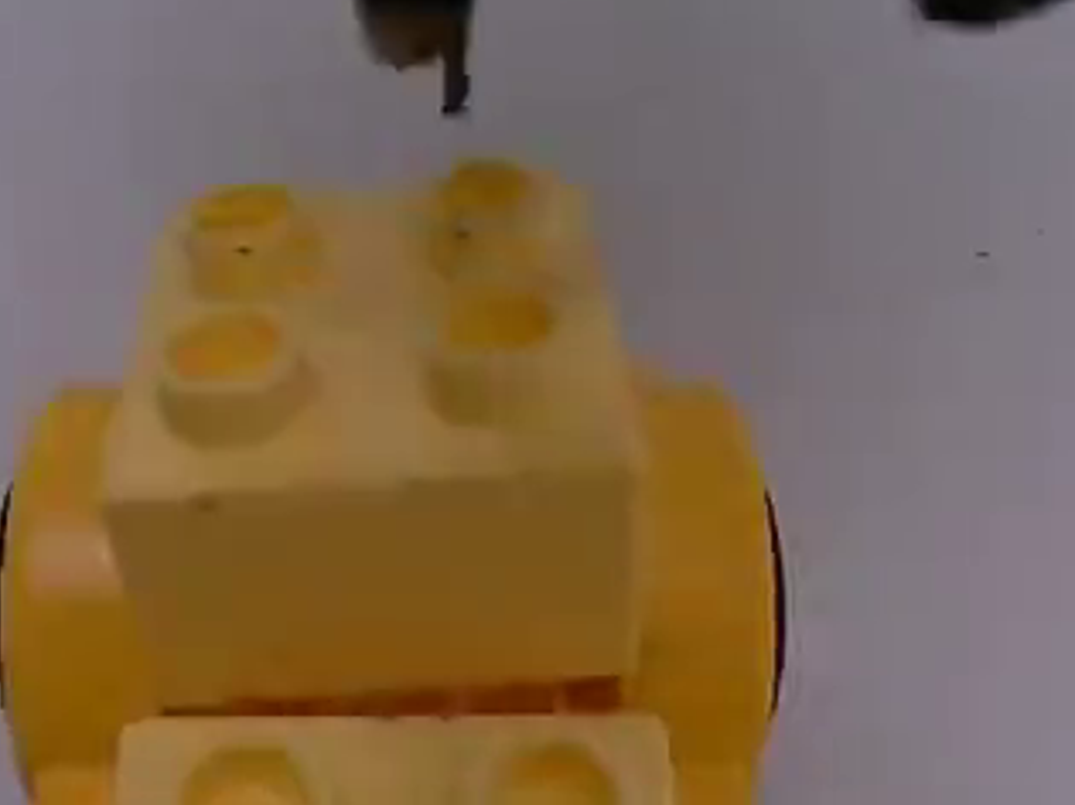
Question: Before the grasp: does the block at <377, 445> fit within a 60 mm grip aperture?
a) Yes
b) No
Answer: a)

